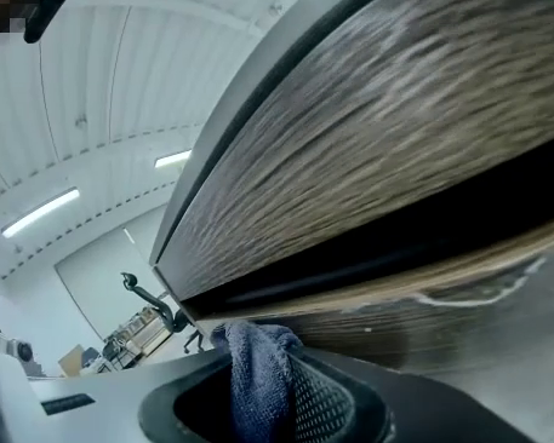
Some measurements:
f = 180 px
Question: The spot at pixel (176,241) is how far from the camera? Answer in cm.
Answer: approximately 12.9 centimetres

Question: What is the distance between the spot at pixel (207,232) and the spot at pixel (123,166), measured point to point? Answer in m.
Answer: approximately 3.697 metres

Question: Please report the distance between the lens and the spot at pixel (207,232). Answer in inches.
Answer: approximately 4.0 inches

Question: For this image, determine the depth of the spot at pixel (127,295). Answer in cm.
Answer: approximately 286.9 centimetres

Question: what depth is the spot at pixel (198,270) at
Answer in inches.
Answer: approximately 5.0 inches

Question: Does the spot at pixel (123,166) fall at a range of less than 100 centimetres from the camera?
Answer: no

